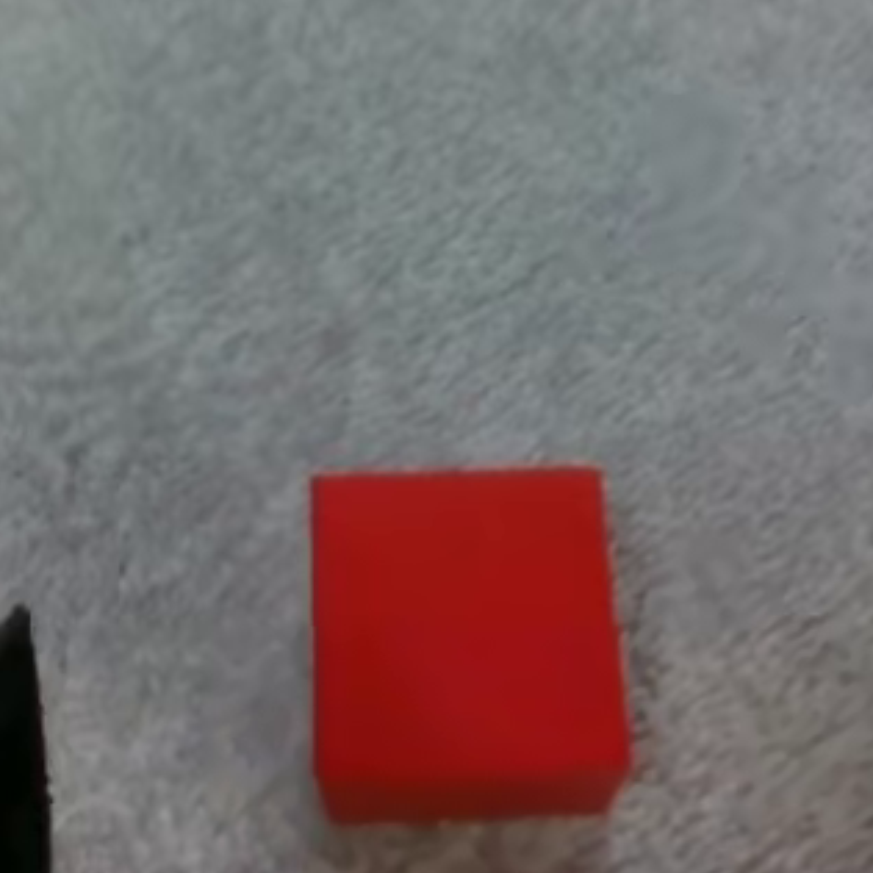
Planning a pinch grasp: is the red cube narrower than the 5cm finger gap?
Yep.
